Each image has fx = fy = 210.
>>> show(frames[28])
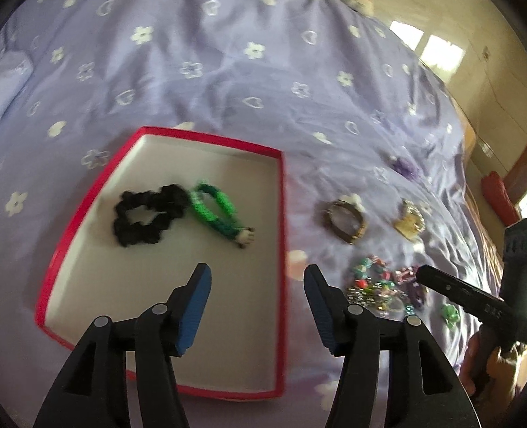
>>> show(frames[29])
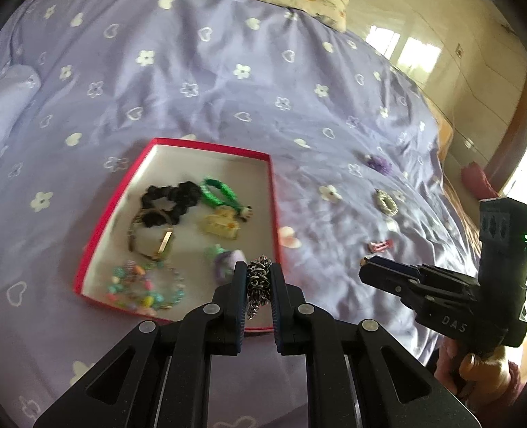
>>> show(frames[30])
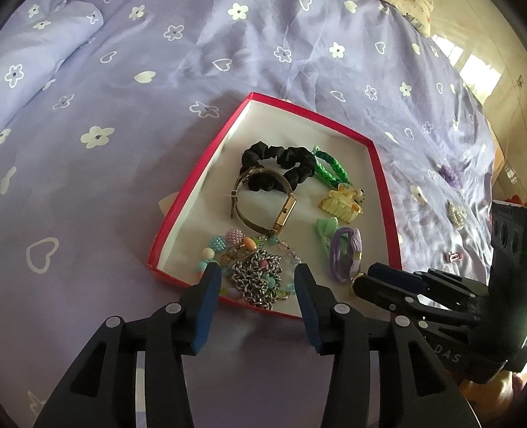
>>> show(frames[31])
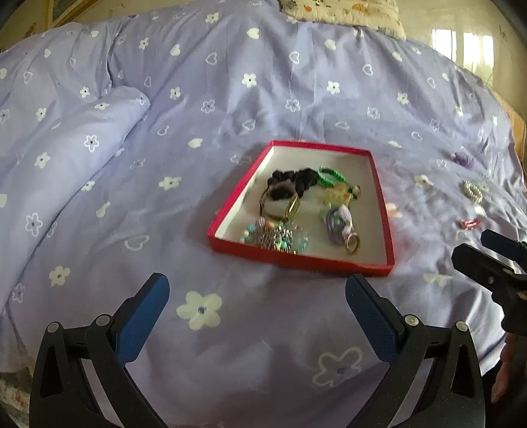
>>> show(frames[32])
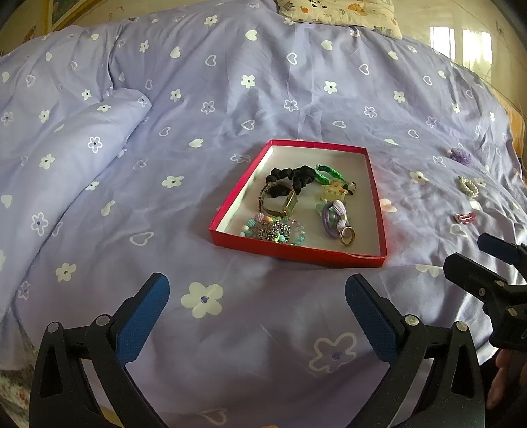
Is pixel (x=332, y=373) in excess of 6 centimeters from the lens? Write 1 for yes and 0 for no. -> 1
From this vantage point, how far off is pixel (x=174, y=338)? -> 15.8 centimeters
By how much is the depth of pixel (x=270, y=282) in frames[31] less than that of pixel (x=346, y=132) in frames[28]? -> 21.4 centimeters
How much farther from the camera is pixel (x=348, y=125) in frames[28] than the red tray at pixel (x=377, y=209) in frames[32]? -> 17.5 centimeters
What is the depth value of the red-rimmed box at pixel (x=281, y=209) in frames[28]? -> 22.5 centimeters
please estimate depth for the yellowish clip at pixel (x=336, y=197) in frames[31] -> 28.6 centimeters
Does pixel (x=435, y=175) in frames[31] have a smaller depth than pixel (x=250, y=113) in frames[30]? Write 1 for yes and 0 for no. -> 0
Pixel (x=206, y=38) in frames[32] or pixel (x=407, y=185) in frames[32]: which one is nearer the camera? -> pixel (x=407, y=185) in frames[32]
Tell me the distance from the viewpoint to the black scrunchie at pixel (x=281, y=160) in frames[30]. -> 22.6 centimeters
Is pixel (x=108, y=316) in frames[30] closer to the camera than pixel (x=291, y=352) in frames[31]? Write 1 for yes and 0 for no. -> 1
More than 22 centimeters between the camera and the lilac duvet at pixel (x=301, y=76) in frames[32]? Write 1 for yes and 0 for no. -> 1
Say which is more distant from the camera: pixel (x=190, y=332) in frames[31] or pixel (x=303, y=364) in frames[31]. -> pixel (x=190, y=332) in frames[31]
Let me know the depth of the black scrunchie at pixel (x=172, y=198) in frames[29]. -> 25.9 centimeters
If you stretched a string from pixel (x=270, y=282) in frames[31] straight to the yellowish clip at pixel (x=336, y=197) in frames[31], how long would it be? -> 15.3 centimeters
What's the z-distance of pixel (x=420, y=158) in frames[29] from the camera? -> 67.6 centimeters
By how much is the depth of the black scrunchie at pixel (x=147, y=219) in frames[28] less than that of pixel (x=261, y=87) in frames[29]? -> 28.9 centimeters
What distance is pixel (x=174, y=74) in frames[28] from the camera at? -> 31.6 centimeters
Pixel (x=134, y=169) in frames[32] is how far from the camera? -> 42.3 centimeters
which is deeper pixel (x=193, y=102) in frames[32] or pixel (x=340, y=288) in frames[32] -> pixel (x=193, y=102) in frames[32]
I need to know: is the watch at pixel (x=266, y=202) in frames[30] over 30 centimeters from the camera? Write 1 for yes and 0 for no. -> 0
